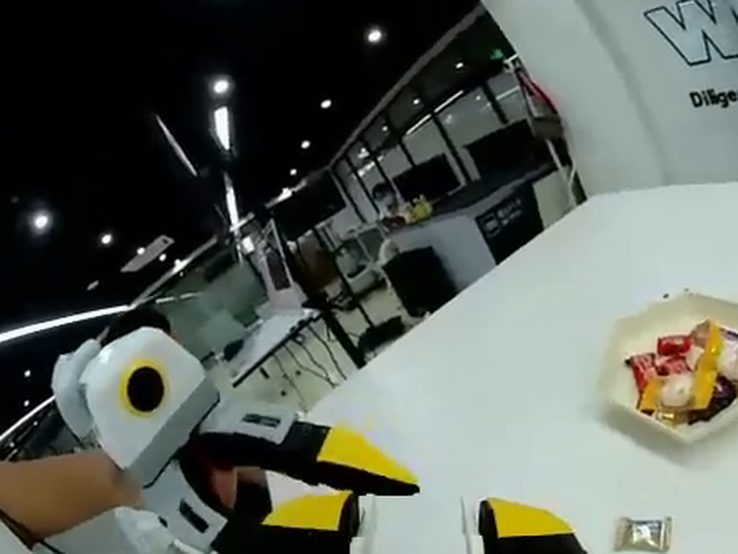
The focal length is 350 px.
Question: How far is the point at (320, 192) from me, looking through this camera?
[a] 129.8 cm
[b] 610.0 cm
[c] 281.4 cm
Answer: c

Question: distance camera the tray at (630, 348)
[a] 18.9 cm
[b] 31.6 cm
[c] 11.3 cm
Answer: b

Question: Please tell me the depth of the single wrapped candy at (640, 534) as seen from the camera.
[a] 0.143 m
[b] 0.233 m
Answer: a

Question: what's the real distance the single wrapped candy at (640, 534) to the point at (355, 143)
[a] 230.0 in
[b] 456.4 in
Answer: a

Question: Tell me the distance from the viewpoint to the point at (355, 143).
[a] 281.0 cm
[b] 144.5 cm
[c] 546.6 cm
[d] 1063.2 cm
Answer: c

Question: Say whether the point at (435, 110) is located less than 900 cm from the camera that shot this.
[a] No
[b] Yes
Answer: b

